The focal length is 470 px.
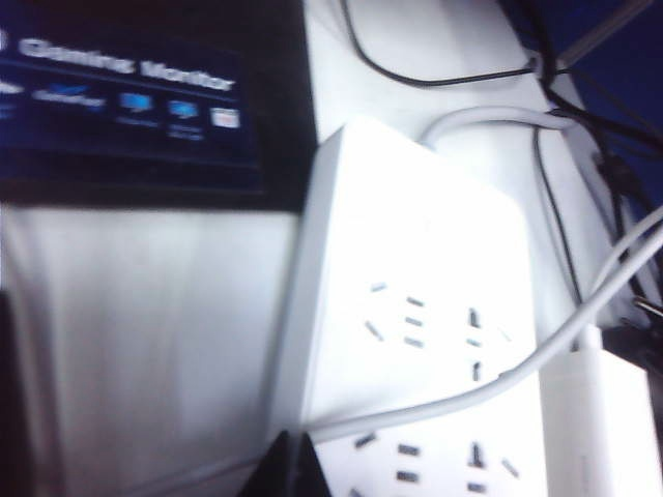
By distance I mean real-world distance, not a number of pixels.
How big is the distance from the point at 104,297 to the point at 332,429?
7.4 centimetres

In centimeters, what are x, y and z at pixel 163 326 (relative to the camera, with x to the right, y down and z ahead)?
(-5.2, 2.3, 13.9)

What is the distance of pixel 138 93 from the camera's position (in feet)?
0.506

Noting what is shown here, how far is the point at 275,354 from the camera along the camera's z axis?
6.02 inches

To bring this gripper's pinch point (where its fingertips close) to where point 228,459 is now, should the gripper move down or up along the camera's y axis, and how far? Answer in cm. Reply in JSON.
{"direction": "down", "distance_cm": 2.1}

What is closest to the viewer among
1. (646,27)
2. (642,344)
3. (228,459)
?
(228,459)

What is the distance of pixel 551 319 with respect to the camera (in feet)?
0.766

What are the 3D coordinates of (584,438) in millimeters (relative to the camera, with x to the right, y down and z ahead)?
(83, 64, 161)

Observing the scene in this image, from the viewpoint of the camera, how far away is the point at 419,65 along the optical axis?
260 millimetres

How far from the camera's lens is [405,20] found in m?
0.270

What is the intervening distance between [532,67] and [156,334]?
295 millimetres

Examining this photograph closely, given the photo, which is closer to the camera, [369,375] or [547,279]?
[369,375]

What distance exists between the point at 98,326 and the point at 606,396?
0.546 feet

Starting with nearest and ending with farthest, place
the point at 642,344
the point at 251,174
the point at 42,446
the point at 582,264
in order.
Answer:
the point at 42,446 < the point at 251,174 < the point at 642,344 < the point at 582,264

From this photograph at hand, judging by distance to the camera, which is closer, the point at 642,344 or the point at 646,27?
the point at 642,344

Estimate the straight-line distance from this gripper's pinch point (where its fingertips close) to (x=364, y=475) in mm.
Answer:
31

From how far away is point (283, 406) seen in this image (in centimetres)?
12.5

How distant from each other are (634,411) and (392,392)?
0.102 m

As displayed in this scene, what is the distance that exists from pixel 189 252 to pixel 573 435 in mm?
145

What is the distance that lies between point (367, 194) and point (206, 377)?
7.5cm

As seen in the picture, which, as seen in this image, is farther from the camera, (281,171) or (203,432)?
(281,171)

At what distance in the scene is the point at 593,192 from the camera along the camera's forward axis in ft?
1.021

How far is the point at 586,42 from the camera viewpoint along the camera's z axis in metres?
0.468

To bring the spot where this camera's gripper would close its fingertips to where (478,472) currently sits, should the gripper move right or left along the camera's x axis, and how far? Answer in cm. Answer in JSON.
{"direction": "right", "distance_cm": 4.8}

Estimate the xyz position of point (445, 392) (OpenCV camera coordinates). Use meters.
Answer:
(0.031, 0.042, 0.140)

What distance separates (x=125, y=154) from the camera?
5.73 inches

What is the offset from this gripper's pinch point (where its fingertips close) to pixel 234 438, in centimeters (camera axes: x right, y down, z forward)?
(-2.1, 1.7, 4.2)
